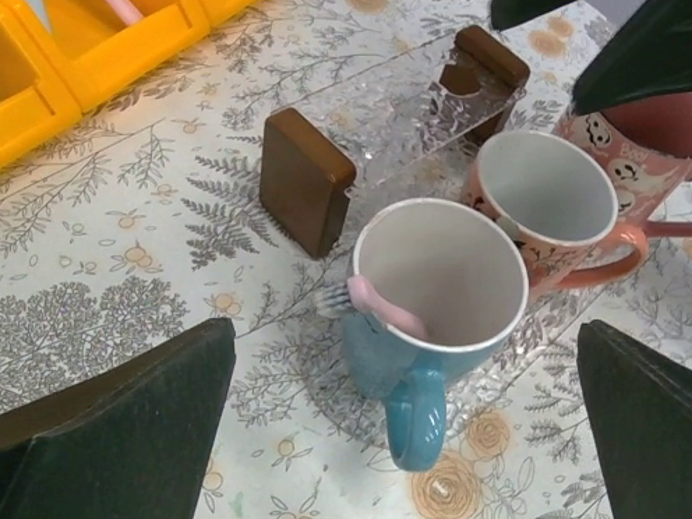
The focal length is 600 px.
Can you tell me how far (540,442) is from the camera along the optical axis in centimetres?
34.6

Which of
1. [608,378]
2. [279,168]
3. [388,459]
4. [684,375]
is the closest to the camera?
[684,375]

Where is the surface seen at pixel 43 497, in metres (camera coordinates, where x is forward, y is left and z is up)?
(0.080, 0.037, -0.030)

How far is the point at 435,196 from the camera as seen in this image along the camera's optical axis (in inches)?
17.17

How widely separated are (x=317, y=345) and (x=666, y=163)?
22.8 centimetres

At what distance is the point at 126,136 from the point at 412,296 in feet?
0.753

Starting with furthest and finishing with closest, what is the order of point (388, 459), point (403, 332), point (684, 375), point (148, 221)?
point (148, 221) → point (388, 459) → point (403, 332) → point (684, 375)

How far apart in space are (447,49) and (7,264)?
1.022 feet

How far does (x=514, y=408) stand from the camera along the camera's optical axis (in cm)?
35.6

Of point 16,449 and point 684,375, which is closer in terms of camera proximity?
point 16,449

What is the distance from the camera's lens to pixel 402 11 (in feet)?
1.837

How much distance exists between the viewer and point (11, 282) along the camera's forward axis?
35.1 cm

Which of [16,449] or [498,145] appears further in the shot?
[498,145]

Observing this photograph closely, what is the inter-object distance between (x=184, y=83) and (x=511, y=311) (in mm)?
313

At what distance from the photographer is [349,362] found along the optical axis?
320 mm

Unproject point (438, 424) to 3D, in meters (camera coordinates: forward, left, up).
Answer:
(0.247, -0.039, -0.069)

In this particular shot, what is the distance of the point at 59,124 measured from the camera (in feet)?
1.247

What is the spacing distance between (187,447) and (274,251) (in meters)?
0.269

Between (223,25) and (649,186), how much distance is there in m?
0.356

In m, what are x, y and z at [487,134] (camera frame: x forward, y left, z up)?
(0.459, -0.112, 0.098)

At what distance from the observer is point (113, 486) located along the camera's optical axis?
3.79 inches

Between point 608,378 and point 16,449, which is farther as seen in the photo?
point 608,378

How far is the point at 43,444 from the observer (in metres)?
0.081
